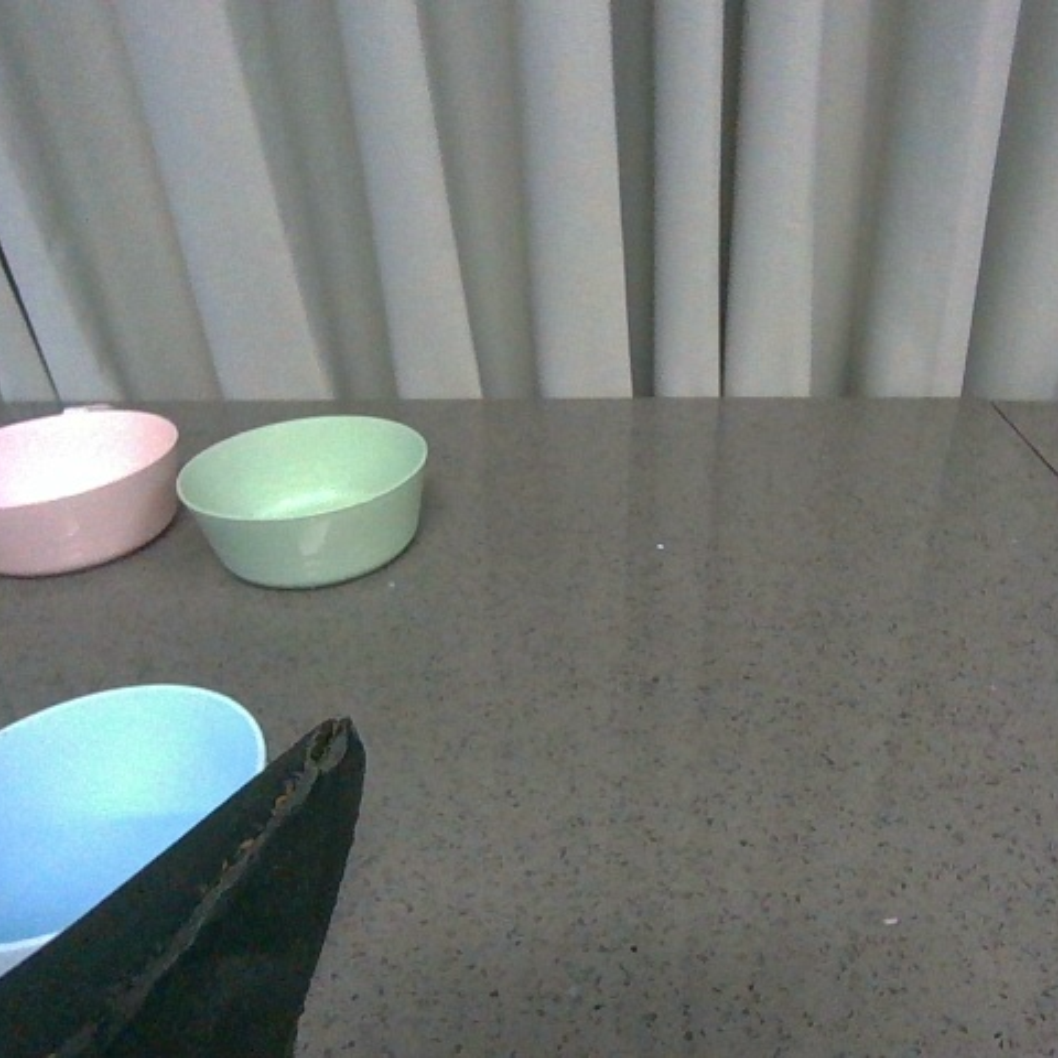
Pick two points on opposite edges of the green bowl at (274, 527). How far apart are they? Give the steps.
Actual size ≈ 9.9 cm
Opposite edges: (197, 518), (419, 487)
Apparent size = √((419 - 197)² + (518 - 487)²) = 224 px
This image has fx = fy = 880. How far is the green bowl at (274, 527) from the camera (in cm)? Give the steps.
Distance from the camera = focal length · actual size / apparent size = 880 · 9.9 / 224 = 38.9 cm
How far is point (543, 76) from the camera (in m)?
0.528
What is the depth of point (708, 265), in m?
0.590
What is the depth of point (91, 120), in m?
0.565
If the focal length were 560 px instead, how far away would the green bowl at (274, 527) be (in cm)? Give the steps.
Distance from the camera = focal length · actual size / apparent size = 560 · 9.9 / 224 = 24.8 cm
